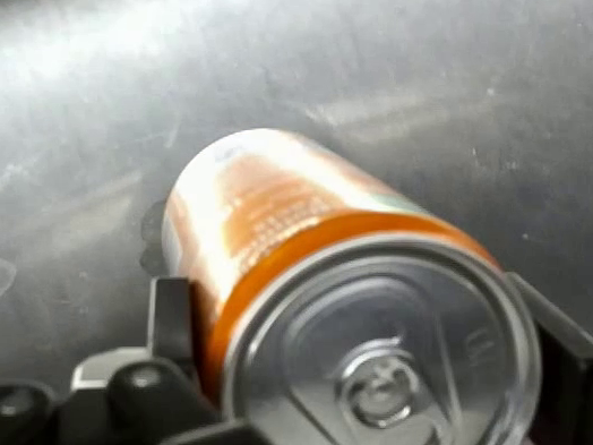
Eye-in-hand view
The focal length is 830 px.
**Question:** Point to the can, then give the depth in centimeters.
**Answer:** (353, 317), 15 cm

